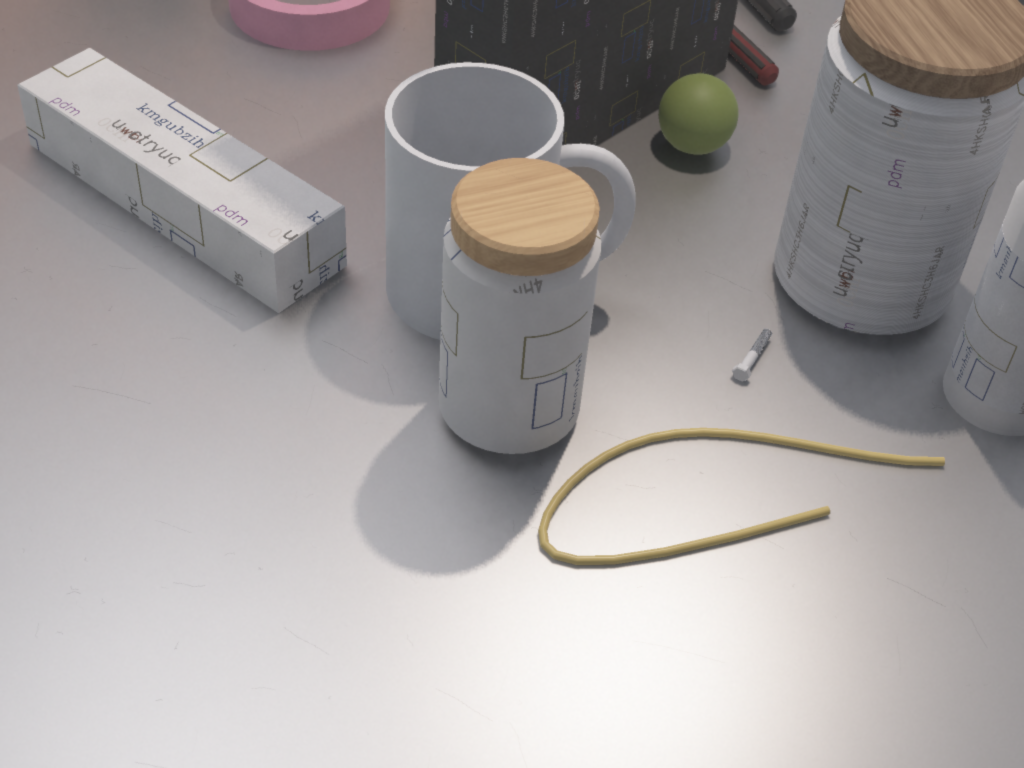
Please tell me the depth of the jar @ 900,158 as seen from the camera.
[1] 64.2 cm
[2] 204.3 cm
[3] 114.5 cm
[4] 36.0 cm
1
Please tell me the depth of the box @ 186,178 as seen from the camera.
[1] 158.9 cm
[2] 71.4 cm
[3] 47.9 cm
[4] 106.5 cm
2
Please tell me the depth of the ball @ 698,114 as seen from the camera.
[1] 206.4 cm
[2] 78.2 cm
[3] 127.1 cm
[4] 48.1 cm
2
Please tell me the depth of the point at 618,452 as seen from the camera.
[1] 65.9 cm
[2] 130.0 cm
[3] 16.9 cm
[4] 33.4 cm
1
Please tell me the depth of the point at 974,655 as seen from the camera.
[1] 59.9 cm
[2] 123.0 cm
1
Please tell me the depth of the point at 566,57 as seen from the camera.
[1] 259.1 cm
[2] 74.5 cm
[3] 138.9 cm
2
